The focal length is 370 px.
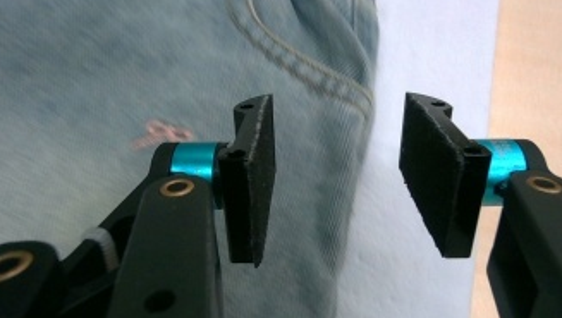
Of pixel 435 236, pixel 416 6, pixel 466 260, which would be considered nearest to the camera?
pixel 435 236

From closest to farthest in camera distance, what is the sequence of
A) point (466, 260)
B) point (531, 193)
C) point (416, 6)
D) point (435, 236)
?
point (531, 193), point (435, 236), point (466, 260), point (416, 6)

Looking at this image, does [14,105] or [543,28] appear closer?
[14,105]

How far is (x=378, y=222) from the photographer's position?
15.1 cm

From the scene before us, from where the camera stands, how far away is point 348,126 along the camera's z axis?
158 millimetres

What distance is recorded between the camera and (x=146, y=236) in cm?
6.4

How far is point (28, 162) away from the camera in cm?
15.3

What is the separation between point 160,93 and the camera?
168 millimetres

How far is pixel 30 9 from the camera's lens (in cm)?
17.6

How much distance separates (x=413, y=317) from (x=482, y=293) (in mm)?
32

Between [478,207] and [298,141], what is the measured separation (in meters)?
0.09

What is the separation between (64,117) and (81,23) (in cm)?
4.7

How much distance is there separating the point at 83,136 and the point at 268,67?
83 mm

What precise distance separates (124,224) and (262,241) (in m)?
0.03

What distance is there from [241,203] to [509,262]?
0.182 ft

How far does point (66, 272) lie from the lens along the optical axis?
0.214 feet

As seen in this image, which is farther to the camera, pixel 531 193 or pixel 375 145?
pixel 375 145

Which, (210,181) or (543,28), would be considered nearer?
(210,181)

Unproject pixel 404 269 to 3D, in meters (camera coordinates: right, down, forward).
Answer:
(0.048, 0.043, 0.143)

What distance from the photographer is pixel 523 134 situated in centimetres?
18.5

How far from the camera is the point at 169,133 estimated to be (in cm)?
16.2

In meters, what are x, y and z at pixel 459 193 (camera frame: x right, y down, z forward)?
(0.040, 0.008, 0.080)

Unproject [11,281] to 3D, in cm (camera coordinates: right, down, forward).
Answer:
(-3.8, 1.7, 5.6)
